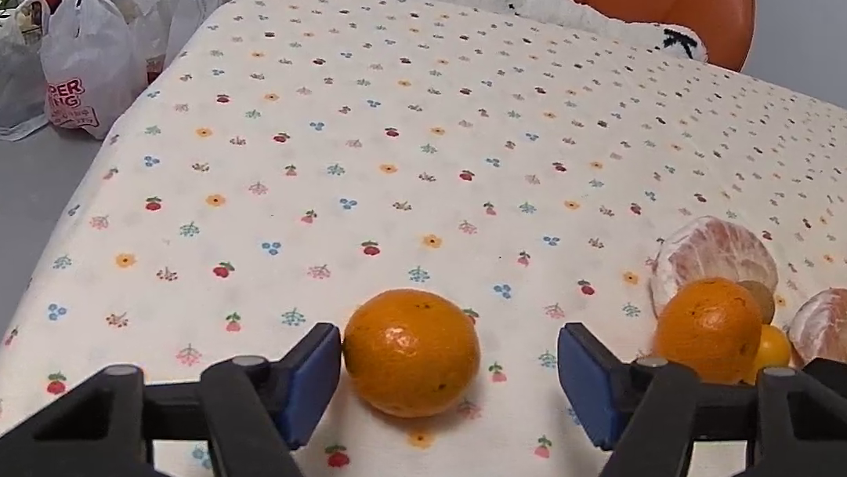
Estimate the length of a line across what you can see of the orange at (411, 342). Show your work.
Real size ≈ 3.7 cm
Endpoints: (411, 289), (411, 417)
Apparent size = 417 - 289 = 128 px
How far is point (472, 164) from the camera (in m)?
0.284
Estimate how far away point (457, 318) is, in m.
0.164
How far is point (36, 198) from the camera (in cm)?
110.8
